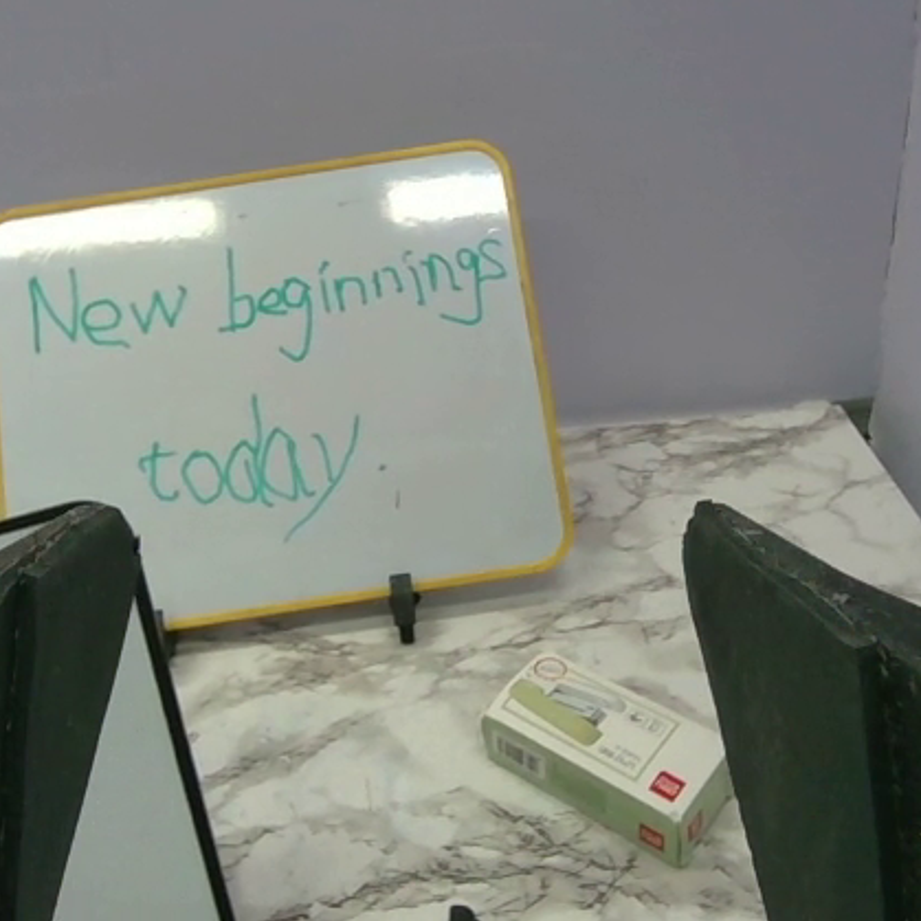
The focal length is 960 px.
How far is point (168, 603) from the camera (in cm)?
57.5
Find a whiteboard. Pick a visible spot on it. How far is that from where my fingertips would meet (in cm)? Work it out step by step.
Where the fingertips would meet: pixel (404, 525), depth ≈ 14.9 cm
Whiteboard: pixel (260, 337), depth ≈ 60.1 cm
Ahead = object depth - fingertip depth = 60.1 - 14.9 = 45.2 cm
Right of the fingertips ≈ -10.7 cm
Down from the fingertips ≈ -6.1 cm
Straight-line distance = √(ahead² + right² + down²) = √(45.2² + (-10.7)² + (-6.1)²) = 46.8 cm
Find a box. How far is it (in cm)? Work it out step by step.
Location: (598, 744)
Edges: (504, 688), (716, 812)
Size in pixels = √((716 - 504)² + (812 - 688)²) = 246 px
Physical size ≈ 11.5 cm
Depth = focal length × physical size / size in pixels = 960 × 11.5 / 246 = 44.9 cm
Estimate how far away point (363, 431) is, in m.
0.592
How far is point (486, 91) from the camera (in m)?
0.658
